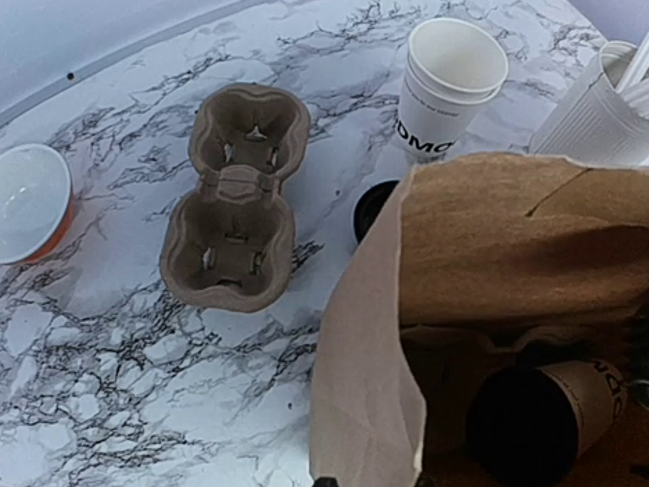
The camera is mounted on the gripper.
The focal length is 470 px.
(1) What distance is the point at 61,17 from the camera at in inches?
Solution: 17.0 inches.
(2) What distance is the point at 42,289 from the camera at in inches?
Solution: 15.4 inches.
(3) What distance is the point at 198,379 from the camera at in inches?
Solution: 14.7 inches.
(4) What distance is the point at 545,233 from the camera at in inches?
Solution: 7.0 inches.
